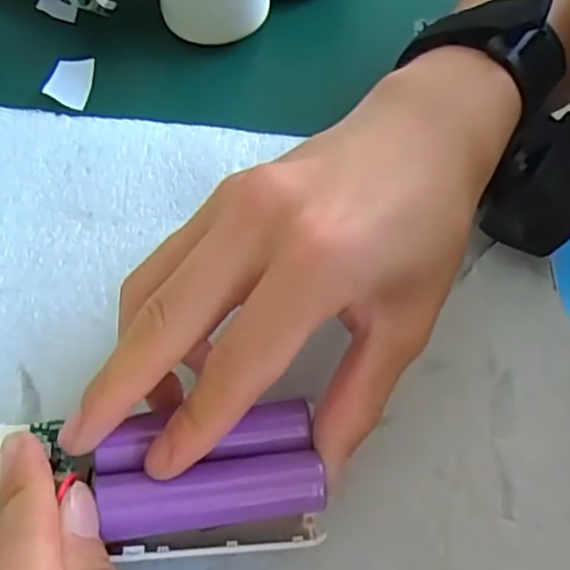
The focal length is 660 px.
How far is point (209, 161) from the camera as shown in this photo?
285 mm

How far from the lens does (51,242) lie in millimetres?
259

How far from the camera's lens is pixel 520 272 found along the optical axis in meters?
0.28

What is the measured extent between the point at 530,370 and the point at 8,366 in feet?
0.63

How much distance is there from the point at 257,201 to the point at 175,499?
0.09 m

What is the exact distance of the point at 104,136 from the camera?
0.29 meters

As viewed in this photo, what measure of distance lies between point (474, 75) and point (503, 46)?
0.059ft

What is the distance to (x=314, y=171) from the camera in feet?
0.60

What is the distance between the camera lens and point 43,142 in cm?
28.2

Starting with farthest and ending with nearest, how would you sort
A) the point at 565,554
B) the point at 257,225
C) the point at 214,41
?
1. the point at 214,41
2. the point at 565,554
3. the point at 257,225

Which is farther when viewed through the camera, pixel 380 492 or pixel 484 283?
pixel 484 283

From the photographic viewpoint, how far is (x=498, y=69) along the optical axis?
0.23 metres

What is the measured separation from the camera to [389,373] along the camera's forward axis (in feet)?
0.65

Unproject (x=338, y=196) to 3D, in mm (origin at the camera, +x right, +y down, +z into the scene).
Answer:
(14, -24, 176)

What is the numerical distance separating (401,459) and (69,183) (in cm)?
17.1

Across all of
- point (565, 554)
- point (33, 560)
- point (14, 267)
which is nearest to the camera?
point (33, 560)

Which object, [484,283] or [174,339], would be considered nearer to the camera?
[174,339]

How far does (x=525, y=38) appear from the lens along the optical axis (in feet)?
0.78

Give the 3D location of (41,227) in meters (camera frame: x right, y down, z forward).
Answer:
(-0.098, -0.023, 0.262)

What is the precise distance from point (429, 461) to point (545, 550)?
4.4cm

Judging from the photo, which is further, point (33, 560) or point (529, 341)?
point (529, 341)

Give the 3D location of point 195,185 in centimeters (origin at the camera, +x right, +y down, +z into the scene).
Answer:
(-3.8, -4.2, 27.7)

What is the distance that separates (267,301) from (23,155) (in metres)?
0.16
